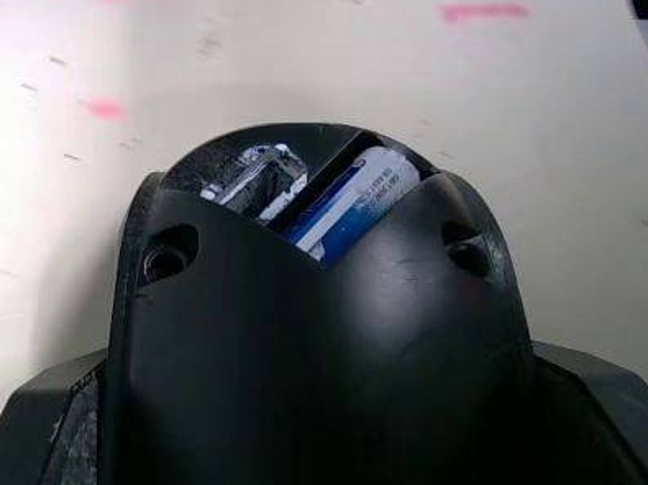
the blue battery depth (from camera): 9.5 cm
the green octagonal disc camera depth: Can't see any green octagonal disc
